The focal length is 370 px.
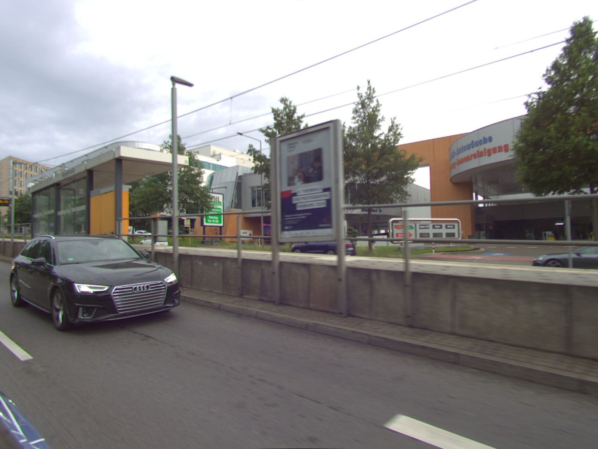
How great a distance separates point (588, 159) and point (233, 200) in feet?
155

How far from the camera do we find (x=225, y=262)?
7735 mm

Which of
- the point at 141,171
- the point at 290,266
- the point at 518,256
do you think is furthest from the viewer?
the point at 518,256

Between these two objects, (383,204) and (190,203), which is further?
(190,203)

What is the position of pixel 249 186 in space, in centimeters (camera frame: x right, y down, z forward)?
(-792, -588, 6014)

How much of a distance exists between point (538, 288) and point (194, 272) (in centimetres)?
680

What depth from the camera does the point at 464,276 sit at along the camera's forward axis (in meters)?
4.55

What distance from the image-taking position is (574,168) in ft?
66.1

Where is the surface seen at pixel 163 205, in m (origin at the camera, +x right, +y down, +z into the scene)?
(-18.40, -2.46, 50.64)

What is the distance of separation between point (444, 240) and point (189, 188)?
146 feet

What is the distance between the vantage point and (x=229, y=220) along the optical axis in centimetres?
5817

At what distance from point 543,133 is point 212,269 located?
2146 centimetres

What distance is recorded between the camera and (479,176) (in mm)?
55749

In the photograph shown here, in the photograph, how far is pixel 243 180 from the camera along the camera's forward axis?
60796mm

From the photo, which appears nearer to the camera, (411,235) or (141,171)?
(411,235)

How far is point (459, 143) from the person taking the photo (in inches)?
2049

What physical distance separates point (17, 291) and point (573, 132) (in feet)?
79.6

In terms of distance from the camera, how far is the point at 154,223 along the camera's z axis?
387 inches

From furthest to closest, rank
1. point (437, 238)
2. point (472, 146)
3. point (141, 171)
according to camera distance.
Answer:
point (472, 146), point (141, 171), point (437, 238)

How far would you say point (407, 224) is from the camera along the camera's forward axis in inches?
197

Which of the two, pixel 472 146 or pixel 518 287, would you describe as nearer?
pixel 518 287

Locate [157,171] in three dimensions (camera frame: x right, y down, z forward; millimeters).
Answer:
(-5171, -1884, 13677)

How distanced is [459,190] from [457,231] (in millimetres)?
26805
